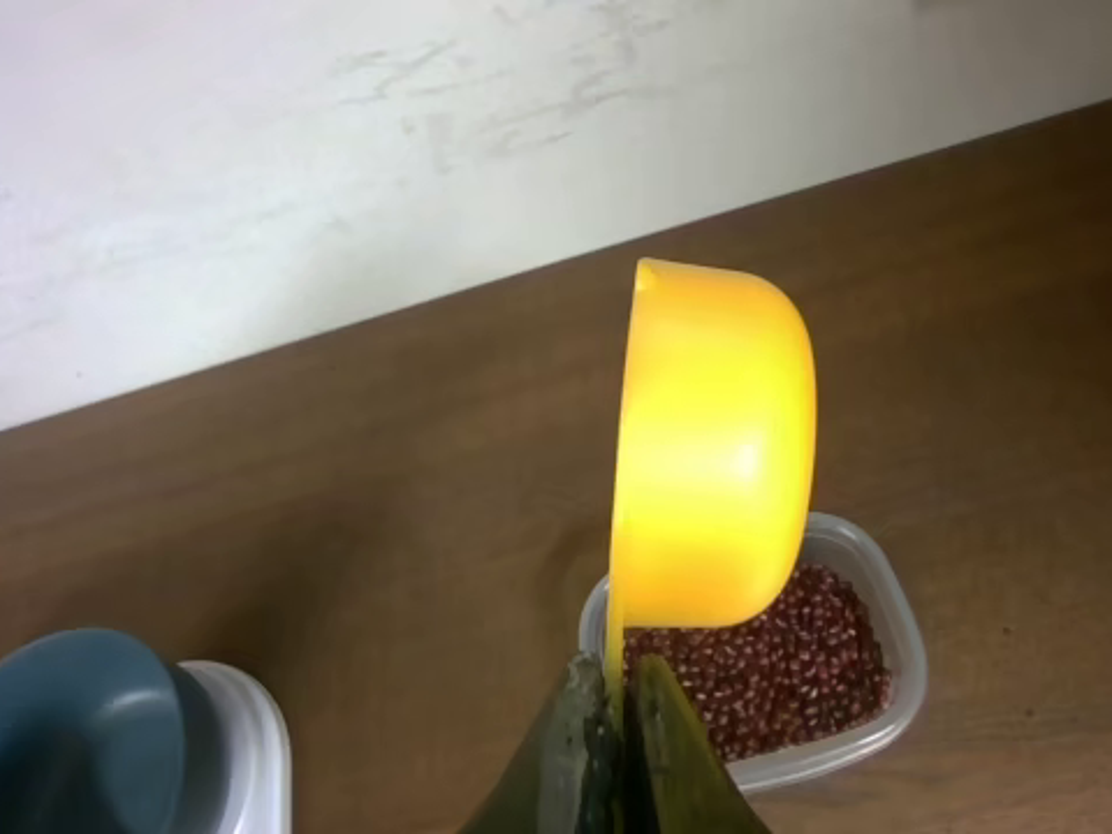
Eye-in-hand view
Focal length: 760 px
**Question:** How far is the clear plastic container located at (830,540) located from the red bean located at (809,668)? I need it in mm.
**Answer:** 64 mm

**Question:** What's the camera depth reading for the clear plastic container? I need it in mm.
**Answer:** 386 mm

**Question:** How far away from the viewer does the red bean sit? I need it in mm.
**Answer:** 376 mm

